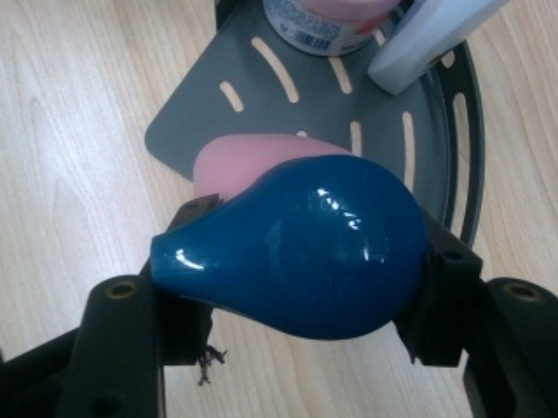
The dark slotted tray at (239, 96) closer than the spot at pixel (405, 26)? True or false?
false
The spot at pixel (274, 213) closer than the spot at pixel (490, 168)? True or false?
true
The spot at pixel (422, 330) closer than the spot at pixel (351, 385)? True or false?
true
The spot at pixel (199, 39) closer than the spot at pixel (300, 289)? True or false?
false
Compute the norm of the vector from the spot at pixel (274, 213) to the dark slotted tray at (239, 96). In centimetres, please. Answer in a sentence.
The segment joining the spot at pixel (274, 213) and the dark slotted tray at (239, 96) has a length of 21.1cm.
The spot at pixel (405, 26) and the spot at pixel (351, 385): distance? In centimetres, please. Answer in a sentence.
Measured point to point, the spot at pixel (405, 26) and the spot at pixel (351, 385) are 23.3cm apart.
